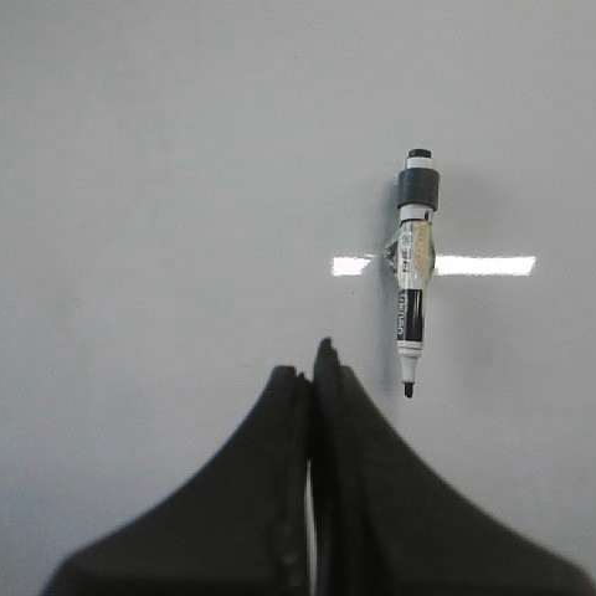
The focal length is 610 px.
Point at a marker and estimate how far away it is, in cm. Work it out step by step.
Position in the image: (411, 251)
Edges: (403, 381), (417, 149)
Size in the image = √((417 − 403)² + (381 − 149)²) = 232 px
Physical size ≈ 12.7 cm
Distance = focal length × physical size / size in the image = 610 × 12.7 / 232 = 33.4 cm
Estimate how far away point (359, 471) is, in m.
0.08
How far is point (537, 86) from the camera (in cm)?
37.0
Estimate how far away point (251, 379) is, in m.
0.35
